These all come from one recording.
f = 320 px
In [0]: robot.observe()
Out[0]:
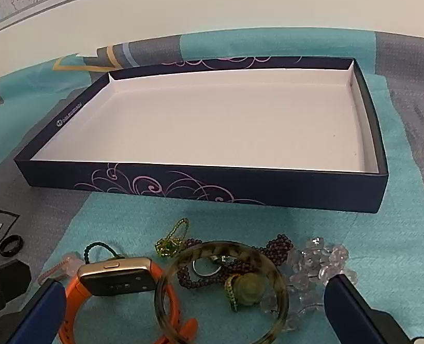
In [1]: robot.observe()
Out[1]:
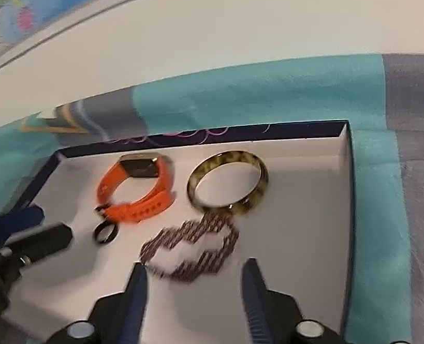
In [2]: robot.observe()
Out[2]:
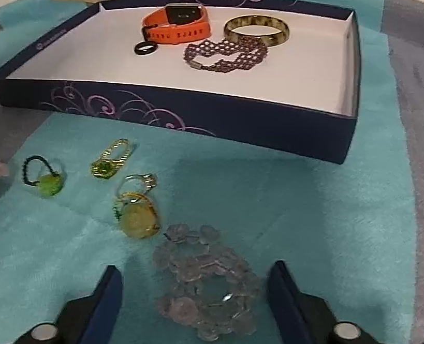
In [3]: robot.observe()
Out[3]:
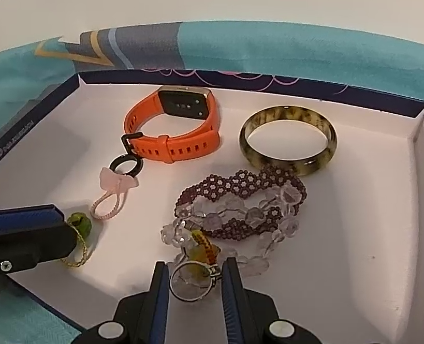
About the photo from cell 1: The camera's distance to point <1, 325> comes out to twenty centimetres.
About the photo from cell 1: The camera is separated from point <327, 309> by fifteen centimetres.
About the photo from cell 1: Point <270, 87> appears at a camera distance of twenty-seven centimetres.
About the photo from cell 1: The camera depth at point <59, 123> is forty centimetres.
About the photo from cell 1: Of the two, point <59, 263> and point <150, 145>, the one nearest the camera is point <59, 263>.
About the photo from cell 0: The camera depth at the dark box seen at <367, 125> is twenty-three centimetres.
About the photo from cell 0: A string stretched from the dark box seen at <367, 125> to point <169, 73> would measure twenty-three centimetres.
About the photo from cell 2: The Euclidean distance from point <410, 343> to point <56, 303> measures fifteen centimetres.
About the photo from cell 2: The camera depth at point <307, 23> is twenty-eight centimetres.
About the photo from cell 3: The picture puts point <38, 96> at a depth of thirty-five centimetres.
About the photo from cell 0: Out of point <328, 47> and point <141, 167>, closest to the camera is point <141, 167>.
